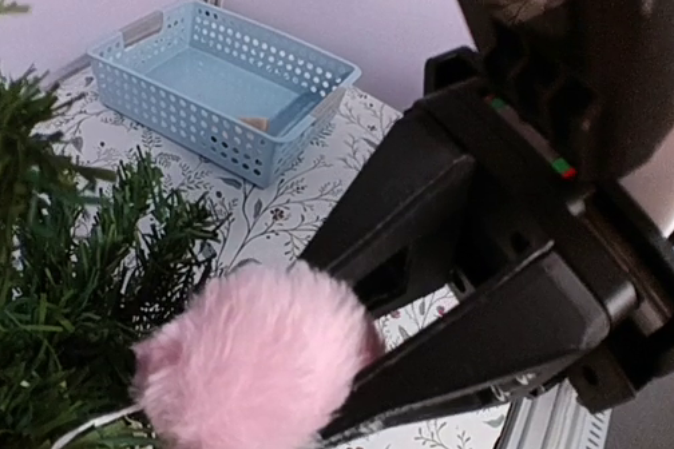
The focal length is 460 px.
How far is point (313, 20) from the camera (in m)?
0.692
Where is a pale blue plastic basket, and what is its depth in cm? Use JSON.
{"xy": [195, 70], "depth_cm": 60.9}
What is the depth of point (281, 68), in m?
0.603
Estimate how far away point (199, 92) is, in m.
0.582
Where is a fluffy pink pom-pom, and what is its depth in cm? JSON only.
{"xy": [240, 381], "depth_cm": 8.4}
